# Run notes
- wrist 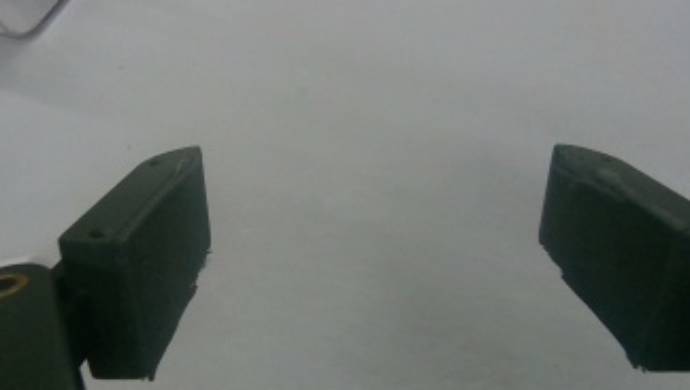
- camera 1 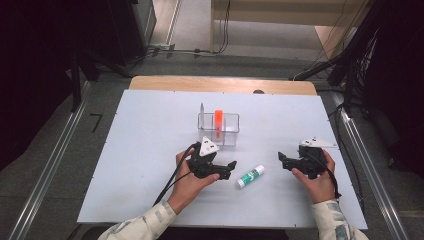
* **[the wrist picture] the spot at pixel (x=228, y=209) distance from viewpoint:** 15.3 cm
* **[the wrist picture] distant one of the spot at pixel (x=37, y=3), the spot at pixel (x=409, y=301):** the spot at pixel (x=37, y=3)
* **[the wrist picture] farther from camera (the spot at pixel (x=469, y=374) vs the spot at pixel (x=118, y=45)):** the spot at pixel (x=118, y=45)
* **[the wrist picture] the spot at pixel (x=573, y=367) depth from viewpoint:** 13.1 cm
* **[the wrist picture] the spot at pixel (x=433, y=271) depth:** 14.3 cm
